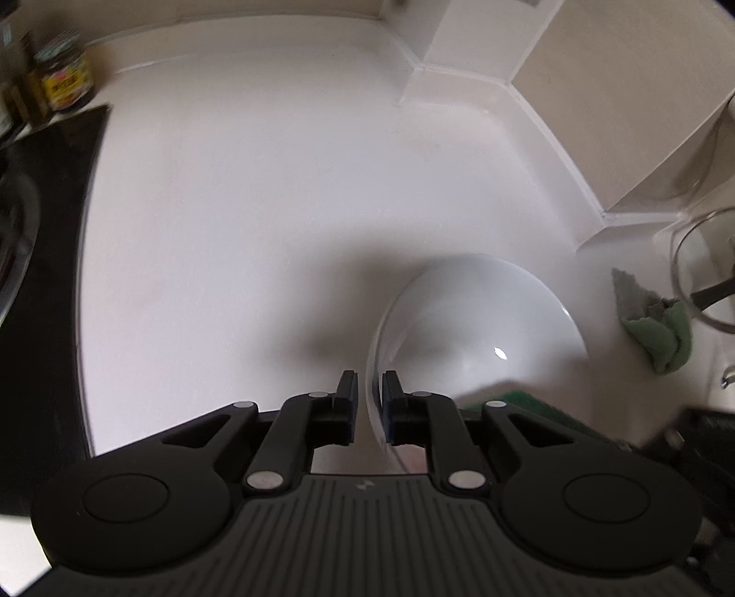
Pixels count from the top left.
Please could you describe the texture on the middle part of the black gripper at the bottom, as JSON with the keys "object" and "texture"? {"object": "black gripper", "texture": "ridged"}
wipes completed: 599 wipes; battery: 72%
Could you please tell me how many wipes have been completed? 599 wipes
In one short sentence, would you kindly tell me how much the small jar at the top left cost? I'm afraid the photo doesn't show what the jar cost.
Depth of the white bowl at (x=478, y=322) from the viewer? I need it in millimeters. around 205 mm
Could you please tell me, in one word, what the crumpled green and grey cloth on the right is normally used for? Cleaning
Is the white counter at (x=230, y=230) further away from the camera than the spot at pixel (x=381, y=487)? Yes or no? yes
